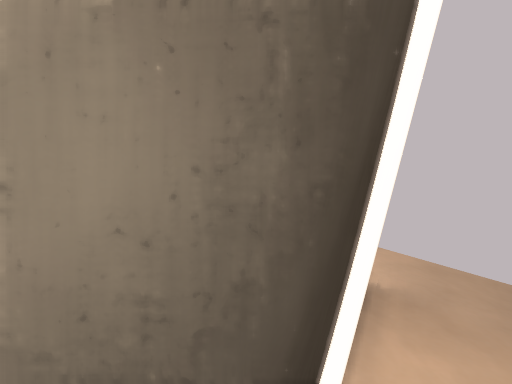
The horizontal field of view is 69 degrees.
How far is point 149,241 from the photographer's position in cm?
14.5

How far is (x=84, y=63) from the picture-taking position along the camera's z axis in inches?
3.83

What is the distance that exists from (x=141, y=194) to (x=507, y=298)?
3216 mm

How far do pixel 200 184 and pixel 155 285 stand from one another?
0.157 ft

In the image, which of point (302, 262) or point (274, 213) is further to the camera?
point (302, 262)

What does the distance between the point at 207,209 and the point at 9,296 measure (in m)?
0.100

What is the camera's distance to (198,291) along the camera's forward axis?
7.81 inches

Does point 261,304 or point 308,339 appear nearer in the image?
point 261,304

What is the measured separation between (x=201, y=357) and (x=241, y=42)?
0.179 m

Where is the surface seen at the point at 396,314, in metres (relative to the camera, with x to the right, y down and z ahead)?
(0.808, 0.704, 2.157)

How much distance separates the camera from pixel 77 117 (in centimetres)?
9.9

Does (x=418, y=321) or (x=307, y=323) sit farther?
(x=418, y=321)

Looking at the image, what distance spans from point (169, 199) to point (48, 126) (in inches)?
2.50

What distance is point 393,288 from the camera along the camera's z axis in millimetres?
2498

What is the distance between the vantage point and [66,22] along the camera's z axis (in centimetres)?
9.0

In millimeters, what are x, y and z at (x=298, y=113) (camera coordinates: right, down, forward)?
(33, -61, 290)

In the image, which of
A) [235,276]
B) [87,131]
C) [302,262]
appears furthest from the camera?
[302,262]

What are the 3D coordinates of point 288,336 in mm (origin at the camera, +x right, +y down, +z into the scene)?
(44, 195, 505)

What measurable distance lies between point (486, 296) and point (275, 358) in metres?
2.756

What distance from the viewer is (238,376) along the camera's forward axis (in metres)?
0.316

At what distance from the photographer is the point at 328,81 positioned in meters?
0.357

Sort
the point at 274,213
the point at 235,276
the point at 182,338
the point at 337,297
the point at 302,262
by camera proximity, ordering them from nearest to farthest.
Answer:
the point at 182,338
the point at 235,276
the point at 274,213
the point at 302,262
the point at 337,297

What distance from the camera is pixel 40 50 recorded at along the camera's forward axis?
86 millimetres
